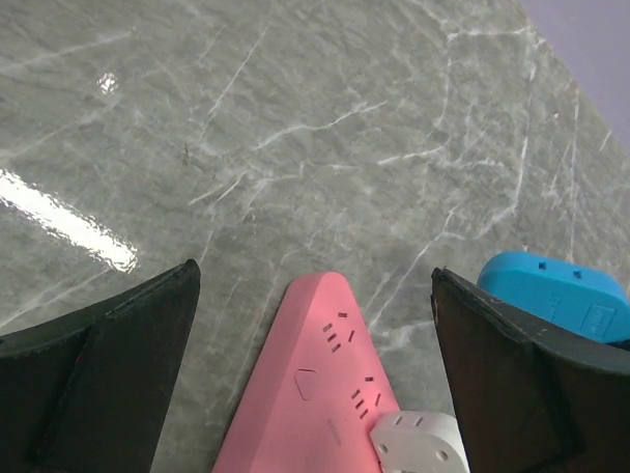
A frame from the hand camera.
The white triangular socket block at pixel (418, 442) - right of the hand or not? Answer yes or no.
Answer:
Yes
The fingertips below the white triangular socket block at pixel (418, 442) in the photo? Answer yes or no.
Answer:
No
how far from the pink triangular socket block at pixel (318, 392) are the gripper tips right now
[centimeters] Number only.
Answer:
9.3
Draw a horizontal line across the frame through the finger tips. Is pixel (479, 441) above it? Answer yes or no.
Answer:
No
